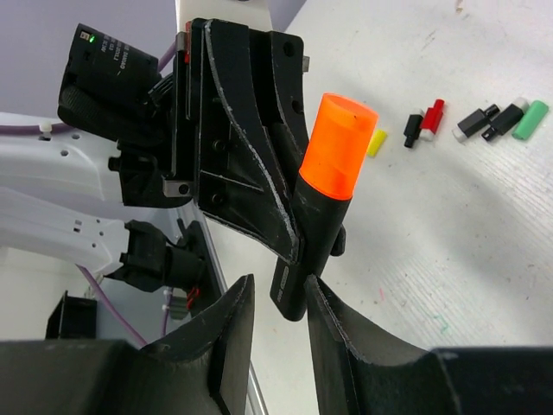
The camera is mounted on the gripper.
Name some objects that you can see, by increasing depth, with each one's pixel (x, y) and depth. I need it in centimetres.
- green marker: [537, 110]; 27.0 cm
- black marker: [508, 118]; 28.1 cm
- black marker: [479, 119]; 29.8 cm
- red marker: [432, 118]; 33.2 cm
- yellow marker: [379, 136]; 38.0 cm

